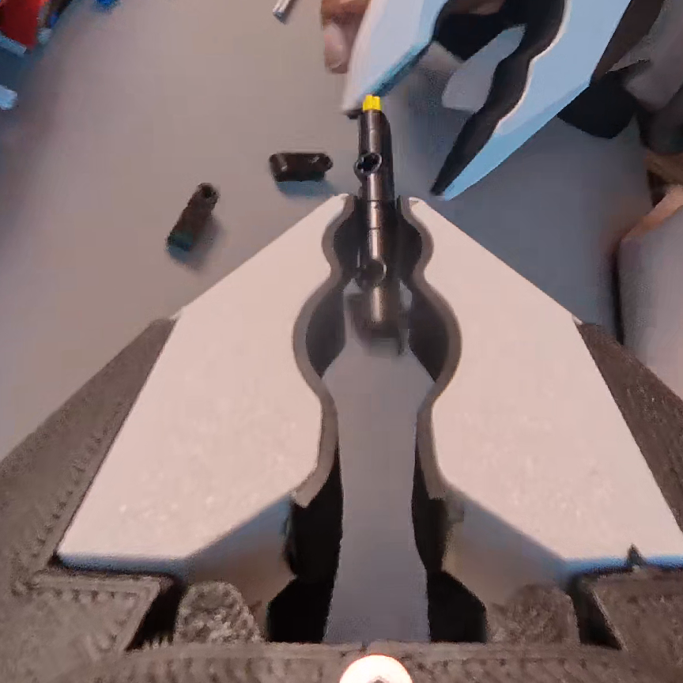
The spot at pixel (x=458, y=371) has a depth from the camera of 87 mm.
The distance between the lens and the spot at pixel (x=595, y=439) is 77 mm.
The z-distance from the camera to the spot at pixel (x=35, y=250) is 169 mm.
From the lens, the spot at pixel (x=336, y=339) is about 108 mm away.
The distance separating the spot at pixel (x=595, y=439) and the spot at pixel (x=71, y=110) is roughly 179 mm.
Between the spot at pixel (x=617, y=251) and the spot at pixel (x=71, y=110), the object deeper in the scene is the spot at pixel (x=617, y=251).
